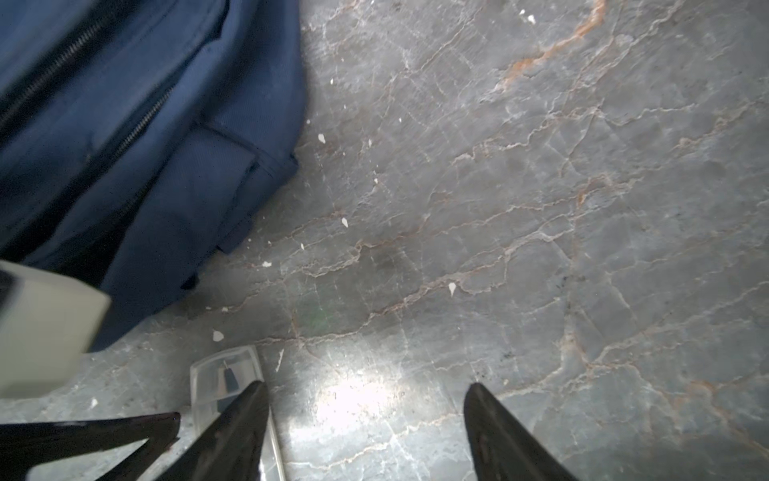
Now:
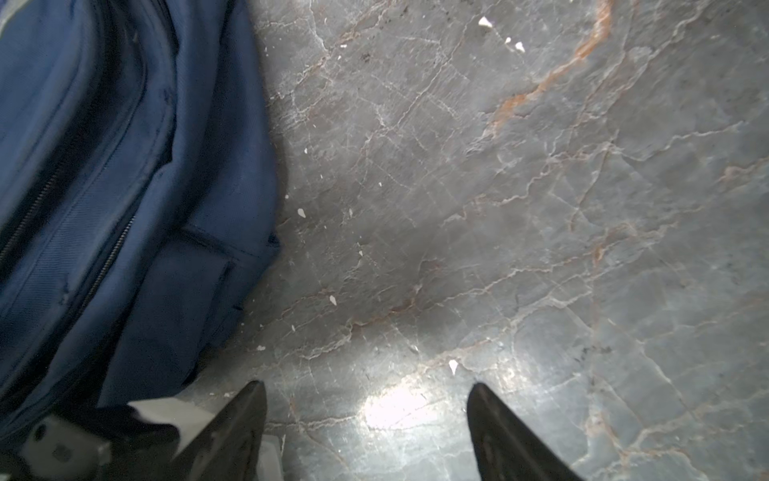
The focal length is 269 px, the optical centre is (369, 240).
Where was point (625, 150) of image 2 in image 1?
[607, 115]
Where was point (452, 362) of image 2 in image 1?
[451, 284]
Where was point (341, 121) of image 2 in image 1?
[369, 59]
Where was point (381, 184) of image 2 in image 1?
[401, 120]
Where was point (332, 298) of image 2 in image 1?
[344, 220]
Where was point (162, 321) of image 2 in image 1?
[184, 200]
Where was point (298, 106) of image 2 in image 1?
[328, 39]
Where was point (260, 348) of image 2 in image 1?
[265, 264]
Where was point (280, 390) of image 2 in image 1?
[283, 305]
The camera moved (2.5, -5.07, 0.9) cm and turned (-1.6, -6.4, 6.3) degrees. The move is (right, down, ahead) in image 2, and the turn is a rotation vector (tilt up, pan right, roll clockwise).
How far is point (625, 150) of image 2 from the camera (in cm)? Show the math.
Match in image 1: (607, 115)
Lens distortion: small
Corrected for the turn = (607, 115) rotated by (1.6, 6.4, -6.3) degrees = (653, 60)
Parallax in y = 60 − 150 = -90 px
Pixels from centre = 60 − 240 = -180 px
Depth = (focal length × move down − pixels from centre × move ahead) / parallax = (269 × (-5.07) − (-180) × 0.9) / (-90) = (-1363.83 − (-162)) / (-90) = -1201.83 / (-90) = 13.4 cm
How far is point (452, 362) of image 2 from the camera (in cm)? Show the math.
Match in image 1: (451, 284)
Lens distortion: small
Corrected for the turn = (451, 284) rotated by (1.6, 6.4, -6.3) degrees = (489, 267)
Parallax in y = 267 − 362 = -95 px
Pixels from centre = 267 − 240 = 27 px
Depth = (focal length × move down − pixels from centre × move ahead) / parallax = (269 × (-5.07) − 27 × 0.9) / (-95) = (-1363.83 − 24.3) / (-95) = -1388.13 / (-95) = 14.6 cm
